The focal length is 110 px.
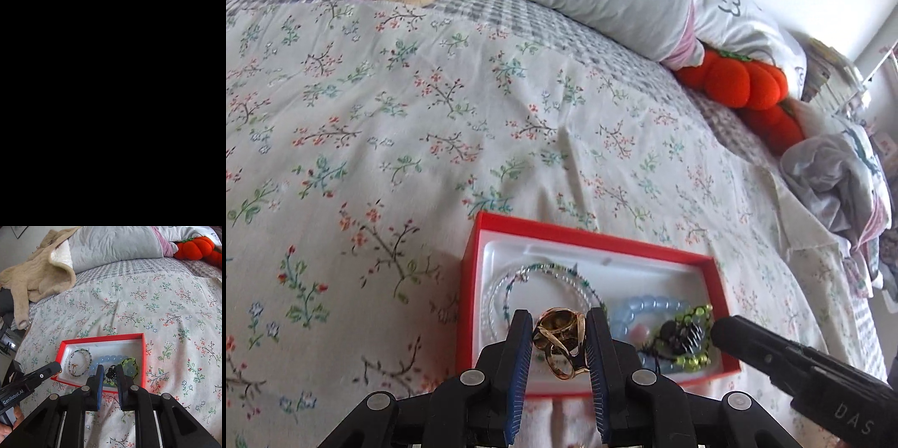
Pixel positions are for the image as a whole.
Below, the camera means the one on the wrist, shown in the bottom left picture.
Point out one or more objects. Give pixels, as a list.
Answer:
- thin wire hoop [107,373]
- beaded bracelets [79,362]
- blue bead bracelet [106,359]

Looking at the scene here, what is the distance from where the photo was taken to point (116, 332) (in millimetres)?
250

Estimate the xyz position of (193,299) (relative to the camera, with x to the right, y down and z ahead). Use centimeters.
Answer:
(26.2, -12.3, 24.4)

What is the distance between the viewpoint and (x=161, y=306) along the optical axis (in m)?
0.27

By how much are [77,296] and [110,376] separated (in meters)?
0.39

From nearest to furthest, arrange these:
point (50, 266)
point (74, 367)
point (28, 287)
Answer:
1. point (74, 367)
2. point (50, 266)
3. point (28, 287)

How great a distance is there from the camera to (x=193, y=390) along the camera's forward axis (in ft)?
0.41

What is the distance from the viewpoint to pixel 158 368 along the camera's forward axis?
17.6 centimetres

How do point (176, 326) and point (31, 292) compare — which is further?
point (31, 292)

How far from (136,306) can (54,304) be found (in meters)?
0.42

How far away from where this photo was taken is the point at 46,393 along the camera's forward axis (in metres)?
0.22

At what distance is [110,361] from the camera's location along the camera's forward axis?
0.569 ft

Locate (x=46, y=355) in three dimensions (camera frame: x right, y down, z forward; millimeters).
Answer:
(-216, 58, 301)

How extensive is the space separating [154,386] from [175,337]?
11.2 centimetres

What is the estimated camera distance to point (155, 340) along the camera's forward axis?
20.8cm

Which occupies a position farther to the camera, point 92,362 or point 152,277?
point 152,277

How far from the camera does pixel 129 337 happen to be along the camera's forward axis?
0.575ft

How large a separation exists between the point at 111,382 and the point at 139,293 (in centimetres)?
29.7
